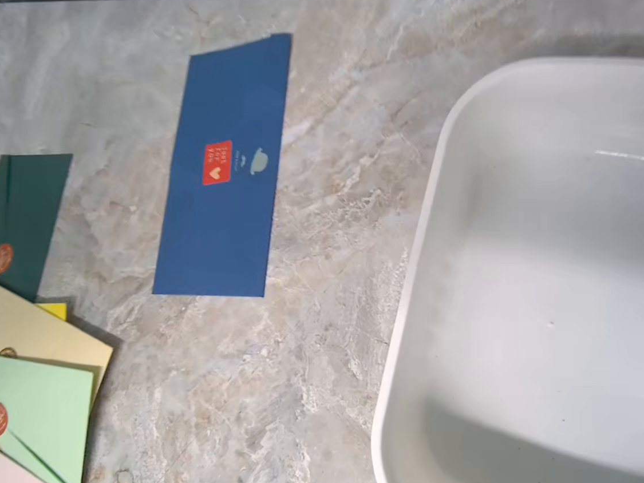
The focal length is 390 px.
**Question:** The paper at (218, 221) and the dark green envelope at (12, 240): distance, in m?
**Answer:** Just about 0.255 meters.

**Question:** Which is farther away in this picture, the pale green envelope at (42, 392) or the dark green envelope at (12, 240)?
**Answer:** That's the dark green envelope.

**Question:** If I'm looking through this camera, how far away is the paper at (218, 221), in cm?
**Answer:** It's roughly 31.9 centimeters from the lens.

